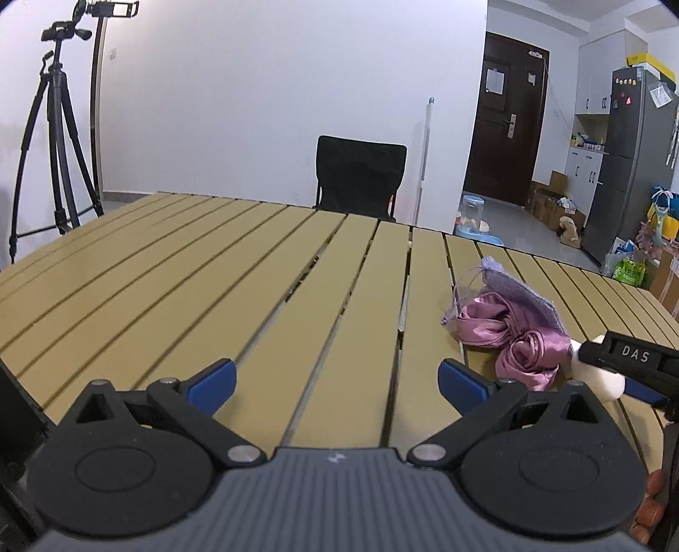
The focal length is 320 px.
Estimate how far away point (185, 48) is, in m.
1.526
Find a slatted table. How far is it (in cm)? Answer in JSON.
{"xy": [212, 276], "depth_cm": 34.7}
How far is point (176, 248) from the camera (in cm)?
40.4
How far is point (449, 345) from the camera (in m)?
0.278
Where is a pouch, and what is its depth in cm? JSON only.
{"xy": [522, 297], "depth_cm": 23.8}
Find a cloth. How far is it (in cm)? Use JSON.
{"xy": [514, 340], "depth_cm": 22.9}
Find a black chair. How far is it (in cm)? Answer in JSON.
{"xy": [361, 178], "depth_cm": 124.1}
